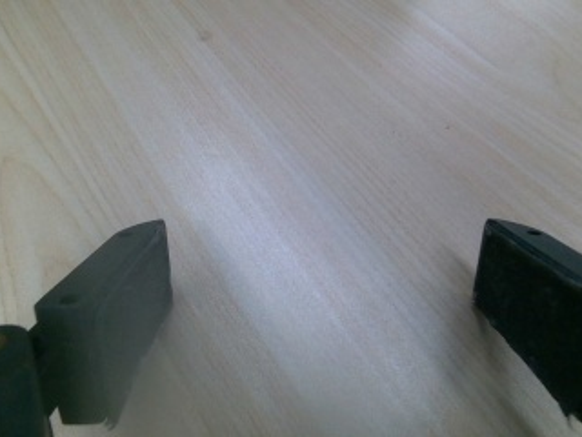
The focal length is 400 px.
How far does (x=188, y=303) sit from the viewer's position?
0.104m

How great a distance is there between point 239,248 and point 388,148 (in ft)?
0.190

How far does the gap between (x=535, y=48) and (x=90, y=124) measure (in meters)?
0.166

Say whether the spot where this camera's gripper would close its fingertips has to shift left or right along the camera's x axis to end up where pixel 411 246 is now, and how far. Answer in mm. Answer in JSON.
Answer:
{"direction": "right", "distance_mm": 26}

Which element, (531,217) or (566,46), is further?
(566,46)

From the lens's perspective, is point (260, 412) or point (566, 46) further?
point (566, 46)

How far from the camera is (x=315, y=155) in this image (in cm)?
12.7

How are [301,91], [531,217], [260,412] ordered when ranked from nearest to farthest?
1. [260,412]
2. [531,217]
3. [301,91]

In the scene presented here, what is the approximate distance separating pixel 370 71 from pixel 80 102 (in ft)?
0.342

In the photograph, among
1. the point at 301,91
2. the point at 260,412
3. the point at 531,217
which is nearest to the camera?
the point at 260,412

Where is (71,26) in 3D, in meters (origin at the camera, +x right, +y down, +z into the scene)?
(-0.089, -0.078, 0.159)

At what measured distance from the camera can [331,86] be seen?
14.2 cm

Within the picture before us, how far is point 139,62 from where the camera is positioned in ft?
0.486

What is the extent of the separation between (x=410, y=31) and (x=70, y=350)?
0.157 metres

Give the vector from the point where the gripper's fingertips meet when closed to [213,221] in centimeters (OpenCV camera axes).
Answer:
(-3.1, -0.6, 0.3)

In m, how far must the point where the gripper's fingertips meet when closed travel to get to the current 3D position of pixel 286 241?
0.009

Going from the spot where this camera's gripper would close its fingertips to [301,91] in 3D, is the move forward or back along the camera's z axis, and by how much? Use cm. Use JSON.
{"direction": "forward", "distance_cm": 2.8}

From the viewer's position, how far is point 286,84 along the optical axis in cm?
14.2

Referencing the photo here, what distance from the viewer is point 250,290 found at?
0.347 feet

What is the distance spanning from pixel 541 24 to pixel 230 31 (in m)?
0.124

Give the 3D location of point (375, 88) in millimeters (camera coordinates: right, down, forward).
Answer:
(30, -46, 141)

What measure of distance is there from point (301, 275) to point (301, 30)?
103 millimetres

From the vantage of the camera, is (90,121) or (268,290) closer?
(268,290)

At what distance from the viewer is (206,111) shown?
0.447 ft

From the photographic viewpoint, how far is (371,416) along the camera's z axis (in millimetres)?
91

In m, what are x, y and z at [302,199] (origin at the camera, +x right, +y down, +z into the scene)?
(0.004, -0.006, 0.119)

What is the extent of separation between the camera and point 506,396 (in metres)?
0.093
